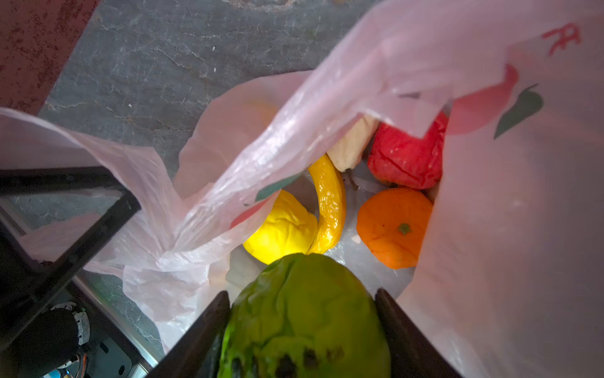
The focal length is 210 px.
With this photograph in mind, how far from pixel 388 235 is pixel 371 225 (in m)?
0.015

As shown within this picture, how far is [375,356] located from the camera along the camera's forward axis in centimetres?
6.9

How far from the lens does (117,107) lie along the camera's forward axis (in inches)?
12.17

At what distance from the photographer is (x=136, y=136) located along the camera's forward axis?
297mm

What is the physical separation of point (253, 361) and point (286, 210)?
4.84 inches

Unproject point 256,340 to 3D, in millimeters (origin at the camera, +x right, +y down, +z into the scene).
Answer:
(-13, 46, 66)

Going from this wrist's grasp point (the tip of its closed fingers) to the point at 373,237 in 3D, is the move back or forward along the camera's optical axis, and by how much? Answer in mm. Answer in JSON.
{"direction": "forward", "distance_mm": 83}

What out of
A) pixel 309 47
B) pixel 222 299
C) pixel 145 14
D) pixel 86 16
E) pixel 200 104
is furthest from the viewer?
pixel 86 16

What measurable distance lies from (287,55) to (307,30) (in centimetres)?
3.8

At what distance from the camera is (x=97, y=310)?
27.4cm

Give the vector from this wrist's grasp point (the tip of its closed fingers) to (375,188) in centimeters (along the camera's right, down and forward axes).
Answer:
(8.2, -4.5, 12.9)

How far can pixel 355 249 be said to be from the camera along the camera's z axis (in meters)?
0.221

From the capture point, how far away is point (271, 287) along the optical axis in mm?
77

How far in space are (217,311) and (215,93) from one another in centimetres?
26.2

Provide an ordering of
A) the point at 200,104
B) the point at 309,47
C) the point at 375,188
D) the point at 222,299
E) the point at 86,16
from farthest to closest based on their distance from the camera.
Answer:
the point at 86,16 → the point at 200,104 → the point at 309,47 → the point at 375,188 → the point at 222,299

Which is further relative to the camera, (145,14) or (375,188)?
(145,14)

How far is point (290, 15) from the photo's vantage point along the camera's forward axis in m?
0.267

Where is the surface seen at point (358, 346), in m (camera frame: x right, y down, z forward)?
(0.019, 0.048, 0.067)

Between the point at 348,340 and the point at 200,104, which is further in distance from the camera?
the point at 200,104

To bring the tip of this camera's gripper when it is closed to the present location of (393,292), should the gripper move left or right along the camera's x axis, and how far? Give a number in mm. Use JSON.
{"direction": "right", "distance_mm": 95}

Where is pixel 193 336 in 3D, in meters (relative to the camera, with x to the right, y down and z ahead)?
(-0.034, 0.046, 0.069)

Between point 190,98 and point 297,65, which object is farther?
point 190,98

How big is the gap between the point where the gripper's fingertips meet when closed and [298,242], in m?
0.089

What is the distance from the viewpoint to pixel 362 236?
0.185 m

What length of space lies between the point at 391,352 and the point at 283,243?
114mm

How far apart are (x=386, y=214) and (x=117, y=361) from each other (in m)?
0.346

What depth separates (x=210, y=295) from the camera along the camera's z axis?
0.162 m
